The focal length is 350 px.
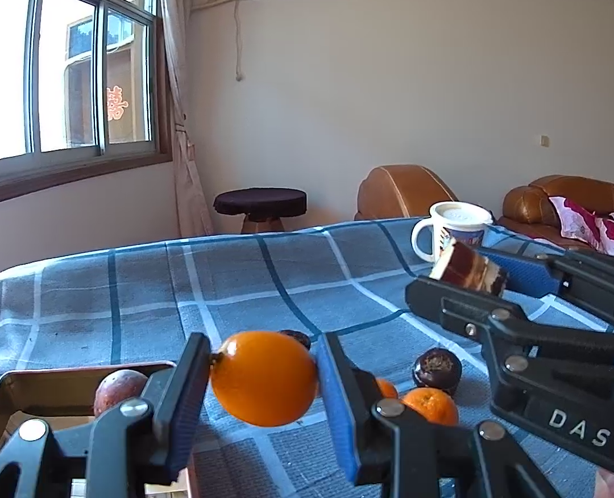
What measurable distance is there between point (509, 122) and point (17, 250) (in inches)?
124.87

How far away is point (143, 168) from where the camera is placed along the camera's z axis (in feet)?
6.277

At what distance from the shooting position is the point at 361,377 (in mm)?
95

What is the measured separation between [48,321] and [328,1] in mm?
2711

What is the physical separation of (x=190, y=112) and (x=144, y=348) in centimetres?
252.2

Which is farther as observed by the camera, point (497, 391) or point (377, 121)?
point (377, 121)

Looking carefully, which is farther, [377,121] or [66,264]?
[377,121]

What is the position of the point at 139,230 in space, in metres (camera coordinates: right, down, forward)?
(-0.988, -0.114, 1.885)

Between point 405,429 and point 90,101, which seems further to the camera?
point 90,101

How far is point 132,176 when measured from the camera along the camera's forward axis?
5.908 feet

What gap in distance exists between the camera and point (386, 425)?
0.074 m

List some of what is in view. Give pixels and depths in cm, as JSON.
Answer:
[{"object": "orange", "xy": [264, 378], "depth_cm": 10.6}]

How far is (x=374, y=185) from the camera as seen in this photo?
70.37 inches

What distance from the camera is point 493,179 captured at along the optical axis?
244.3 centimetres

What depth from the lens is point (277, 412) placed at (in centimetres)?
10.7

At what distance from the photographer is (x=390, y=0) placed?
2.097 m

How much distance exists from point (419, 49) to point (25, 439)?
280.3 centimetres

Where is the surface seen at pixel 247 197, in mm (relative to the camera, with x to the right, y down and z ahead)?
(-377, -325, 2166)
